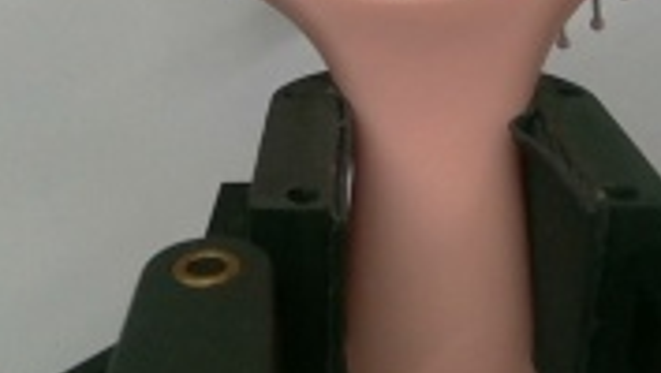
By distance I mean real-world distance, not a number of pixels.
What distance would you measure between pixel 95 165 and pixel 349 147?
17.8cm

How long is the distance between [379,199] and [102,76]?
0.202 metres

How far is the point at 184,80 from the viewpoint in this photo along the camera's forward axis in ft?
0.837

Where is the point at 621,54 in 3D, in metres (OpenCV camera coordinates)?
(0.084, -0.038, 0.229)

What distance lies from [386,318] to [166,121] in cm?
18.0

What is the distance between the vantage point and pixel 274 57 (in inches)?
9.99

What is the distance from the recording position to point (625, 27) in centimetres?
23.5

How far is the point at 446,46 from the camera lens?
0.257ft

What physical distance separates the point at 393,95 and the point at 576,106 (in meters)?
0.019

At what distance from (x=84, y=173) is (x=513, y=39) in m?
0.188

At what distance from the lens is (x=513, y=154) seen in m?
0.081

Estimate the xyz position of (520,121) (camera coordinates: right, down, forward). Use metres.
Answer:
(0.019, -0.007, 0.081)

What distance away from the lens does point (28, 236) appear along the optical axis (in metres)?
0.234

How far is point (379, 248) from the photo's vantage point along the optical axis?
0.081m

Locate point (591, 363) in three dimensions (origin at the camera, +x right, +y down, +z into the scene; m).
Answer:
(0.022, 0.015, 0.069)

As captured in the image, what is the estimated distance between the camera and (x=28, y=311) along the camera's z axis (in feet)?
0.722

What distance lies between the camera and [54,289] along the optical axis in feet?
0.730
